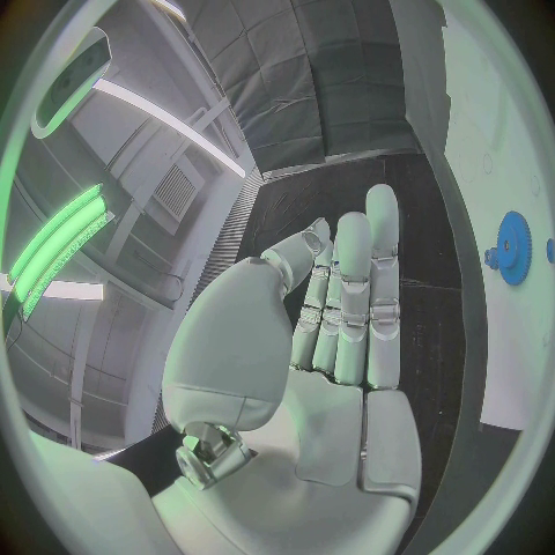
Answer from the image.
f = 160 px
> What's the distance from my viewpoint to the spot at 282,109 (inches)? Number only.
34.0
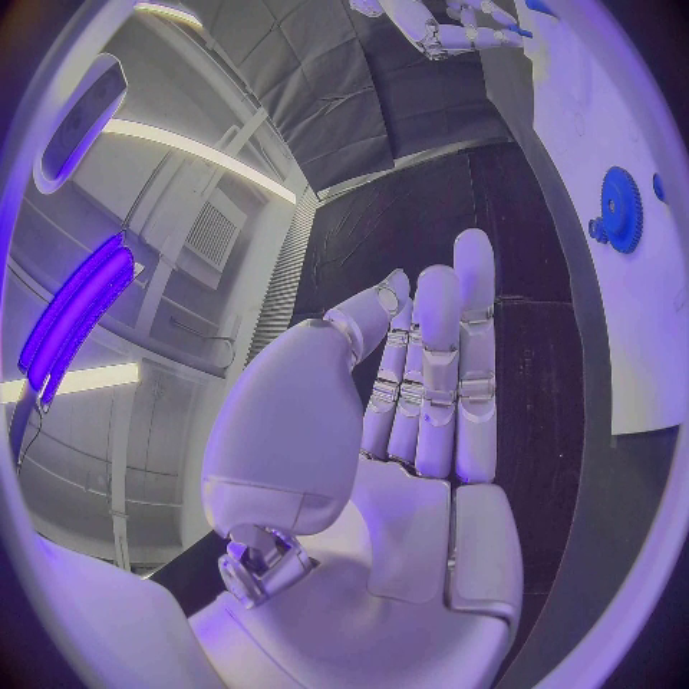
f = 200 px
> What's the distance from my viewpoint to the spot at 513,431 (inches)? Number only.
21.5
